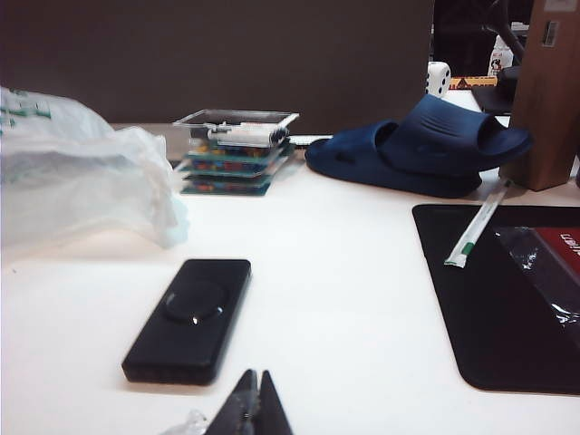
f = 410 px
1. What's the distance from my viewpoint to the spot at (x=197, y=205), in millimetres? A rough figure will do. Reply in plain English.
Looking through the camera, the spot at (x=197, y=205) is about 571 mm away.
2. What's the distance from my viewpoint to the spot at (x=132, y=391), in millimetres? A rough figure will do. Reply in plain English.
Looking through the camera, the spot at (x=132, y=391) is about 294 mm away.
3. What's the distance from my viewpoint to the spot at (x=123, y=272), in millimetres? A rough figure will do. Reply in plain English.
Looking through the camera, the spot at (x=123, y=272) is about 430 mm away.
